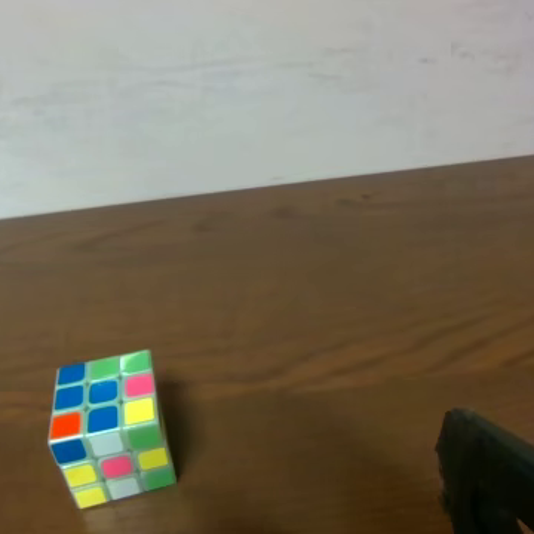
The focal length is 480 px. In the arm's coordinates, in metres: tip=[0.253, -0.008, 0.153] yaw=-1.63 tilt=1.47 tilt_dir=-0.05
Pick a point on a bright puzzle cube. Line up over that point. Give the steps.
Bright puzzle cube: at (106, 430)
Spot straight below the gripper: below the picture
Offset right in the picture ≈ -0.070 m
Offset up in the picture ≈ 0.101 m
Picture right, in the arm's axes = (cos(yaw), sin(yaw)) = (cos(-1.63), sin(-1.63)) = (-0.059, -0.998)
Picture up, in the arm's axes = (-sin(yaw), cos(yaw)) = (0.998, -0.059)
Move = offset right × picture right + offset up × picture up = -0.070 × (-0.059, -0.998) + 0.101 × (0.998, -0.059) = (0.105, 0.064) m
New position = tip + move = (0.253, -0.008) + (0.105, 0.064) = (0.358, 0.056) m
Distance to move = √(0.105² + 0.064²) = 0.123 m
Already lined up (within 0.02 m)? 0.123 ≥ 0.02, so no
